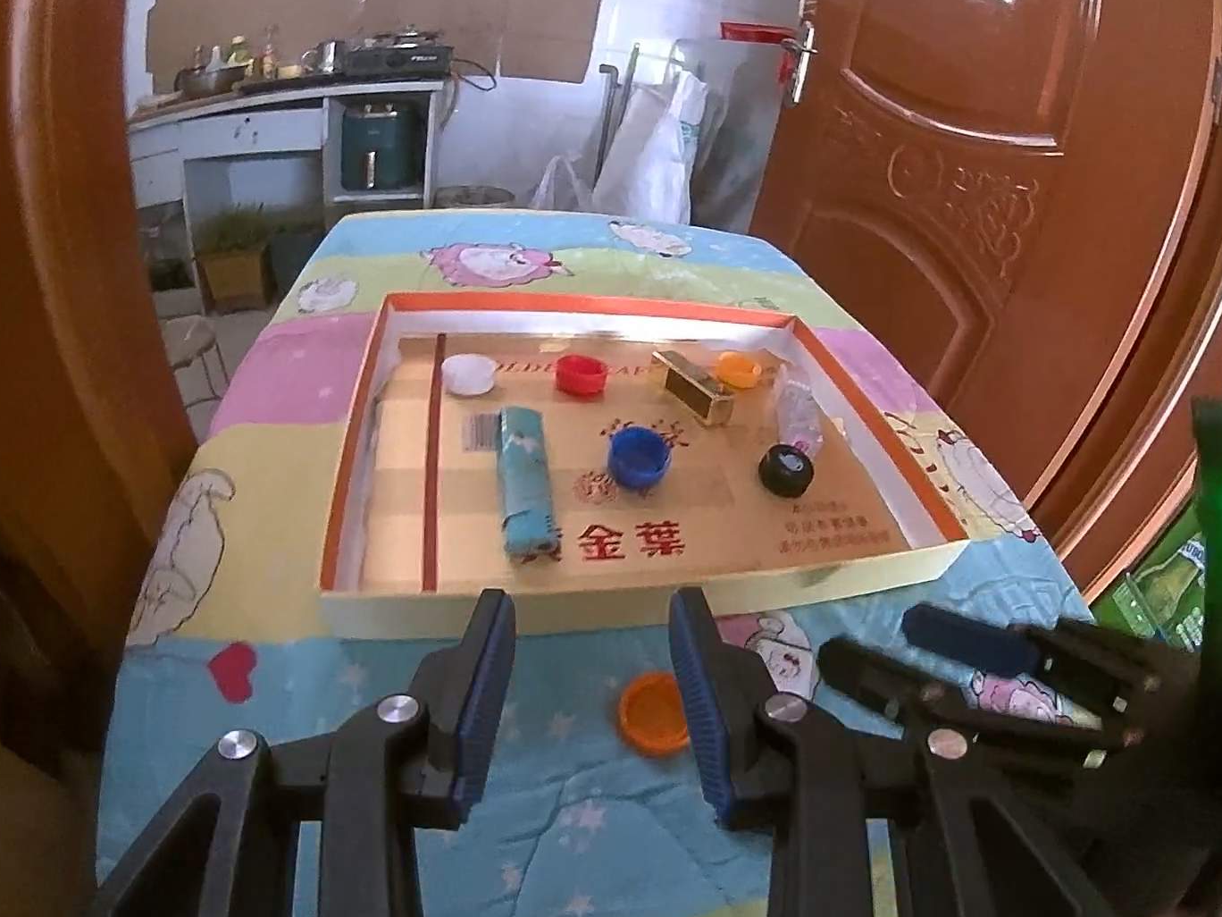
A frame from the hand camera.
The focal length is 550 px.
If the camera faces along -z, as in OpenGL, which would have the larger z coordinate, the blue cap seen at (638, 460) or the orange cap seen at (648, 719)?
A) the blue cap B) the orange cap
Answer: B) the orange cap
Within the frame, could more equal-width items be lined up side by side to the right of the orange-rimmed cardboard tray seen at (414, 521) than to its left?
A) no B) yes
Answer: B) yes
